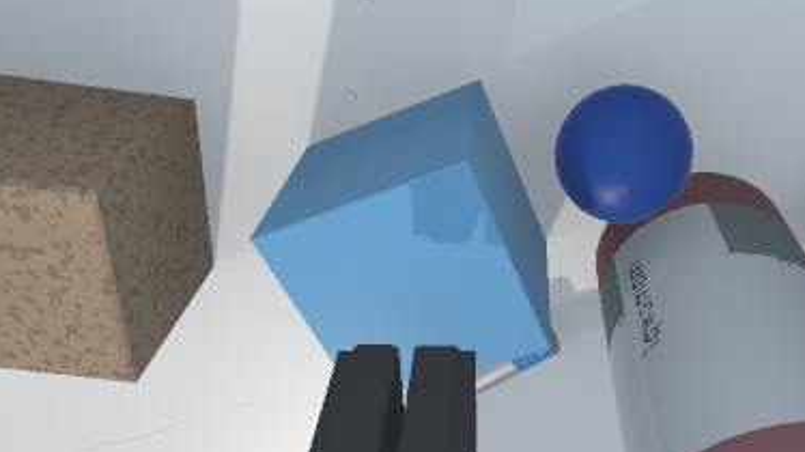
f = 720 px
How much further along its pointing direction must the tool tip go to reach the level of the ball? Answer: 35 millimetres
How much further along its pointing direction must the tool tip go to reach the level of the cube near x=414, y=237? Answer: 21 millimetres
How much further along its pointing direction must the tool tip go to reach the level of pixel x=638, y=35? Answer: 62 millimetres
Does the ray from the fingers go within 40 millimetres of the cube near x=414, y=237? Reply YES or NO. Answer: YES
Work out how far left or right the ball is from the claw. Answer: right by 38 millimetres
